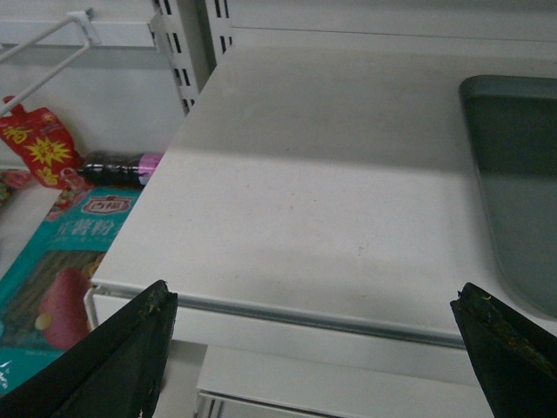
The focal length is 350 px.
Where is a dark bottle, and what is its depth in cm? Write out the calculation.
Location: (117, 164)
Edges: (119, 183), (120, 154)
Size in pixels = √((120 - 119)² + (183 - 154)²) = 29 px
Actual size ≈ 5.1 cm
Depth = focal length × actual size / size in pixels = 350 × 5.1 / 29 = 61.6 cm
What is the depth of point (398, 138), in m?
0.322
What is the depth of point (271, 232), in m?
0.259
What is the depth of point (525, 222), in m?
0.253
